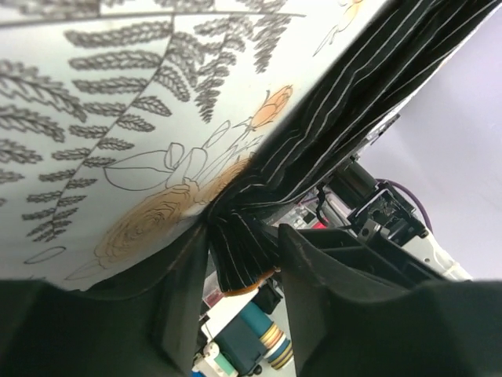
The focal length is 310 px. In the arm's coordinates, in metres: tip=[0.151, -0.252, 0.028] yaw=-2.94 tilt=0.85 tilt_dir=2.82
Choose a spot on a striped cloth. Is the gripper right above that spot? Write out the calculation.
Striped cloth: pixel (403, 46)
Where the gripper would land: (229, 215)
Offset right in the image ~ 0.089 m
Offset up in the image ~ 0.051 m
Image right, in the arm's axes = (cos(yaw), sin(yaw)) = (cos(-2.94), sin(-2.94)) = (-0.980, -0.200)
Image up, in the arm's axes = (-sin(yaw), cos(yaw)) = (0.200, -0.980)
Move = offset right * image right + offset up * image up = 0.089 * (-0.980, -0.200) + 0.051 * (0.200, -0.980) = (-0.077, -0.068) m
New position = tip + move = (0.151, -0.252) + (-0.077, -0.068) = (0.074, -0.320) m
Distance to move = sqrt((-0.077)**2 + (-0.068)**2) = 0.103 m
Lined up (within 0.02 m)? 0.103 >= 0.02, so no
